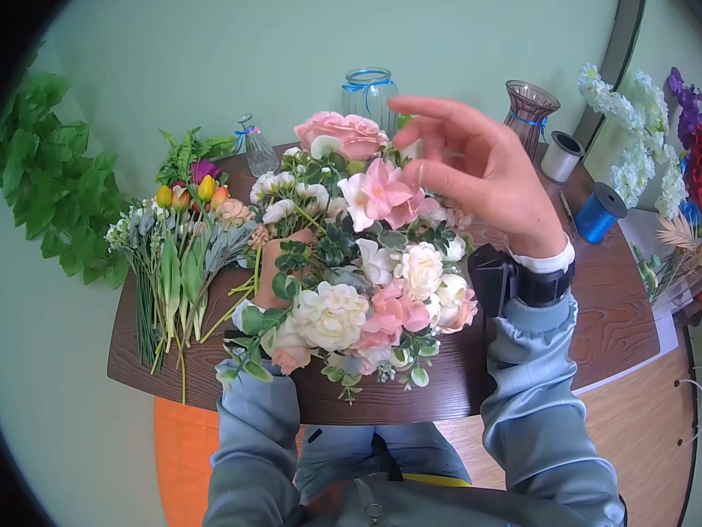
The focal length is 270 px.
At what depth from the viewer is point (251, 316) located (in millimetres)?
176

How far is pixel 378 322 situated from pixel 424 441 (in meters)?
0.42

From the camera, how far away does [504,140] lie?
0.465 feet

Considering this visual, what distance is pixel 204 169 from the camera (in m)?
0.46

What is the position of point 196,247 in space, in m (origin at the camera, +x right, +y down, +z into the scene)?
(-0.287, -0.031, 0.439)

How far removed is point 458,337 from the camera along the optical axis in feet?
1.12

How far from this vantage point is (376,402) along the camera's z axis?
1.033ft

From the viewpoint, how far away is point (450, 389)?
0.31m

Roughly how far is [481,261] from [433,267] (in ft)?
0.18

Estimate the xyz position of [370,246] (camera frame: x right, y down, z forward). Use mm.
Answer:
(14, -11, 187)

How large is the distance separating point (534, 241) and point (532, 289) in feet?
0.15

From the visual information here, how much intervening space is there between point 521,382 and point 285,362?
0.23 metres

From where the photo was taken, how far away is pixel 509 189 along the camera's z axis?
14.7 centimetres

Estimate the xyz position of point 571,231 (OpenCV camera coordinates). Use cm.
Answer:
(43.2, -6.9, 39.9)

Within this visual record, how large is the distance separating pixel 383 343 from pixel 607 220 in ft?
1.65

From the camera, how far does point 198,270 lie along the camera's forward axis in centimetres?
40.7

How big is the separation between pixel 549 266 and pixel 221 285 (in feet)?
1.52

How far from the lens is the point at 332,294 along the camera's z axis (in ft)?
0.51
